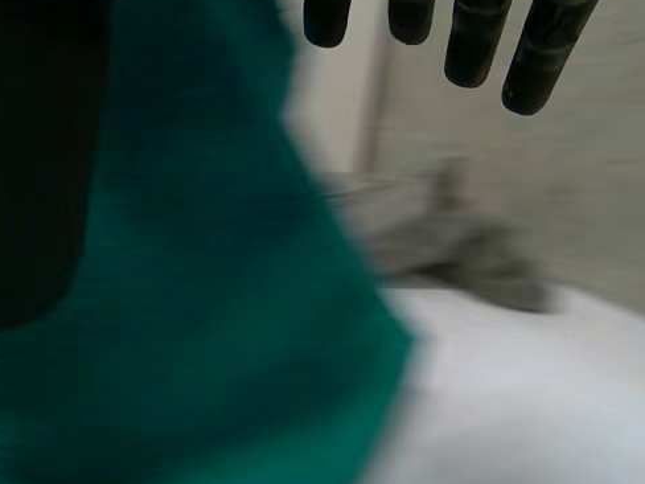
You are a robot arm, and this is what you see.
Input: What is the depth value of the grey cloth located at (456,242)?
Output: 0.441 meters
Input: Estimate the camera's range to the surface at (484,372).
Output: 0.329 meters
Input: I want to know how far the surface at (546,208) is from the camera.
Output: 0.616 meters
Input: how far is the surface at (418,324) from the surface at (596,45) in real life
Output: 0.394 meters
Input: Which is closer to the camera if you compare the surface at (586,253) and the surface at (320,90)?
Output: the surface at (586,253)
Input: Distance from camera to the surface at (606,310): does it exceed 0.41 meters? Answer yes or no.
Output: yes
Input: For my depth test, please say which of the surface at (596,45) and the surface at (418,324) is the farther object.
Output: the surface at (596,45)
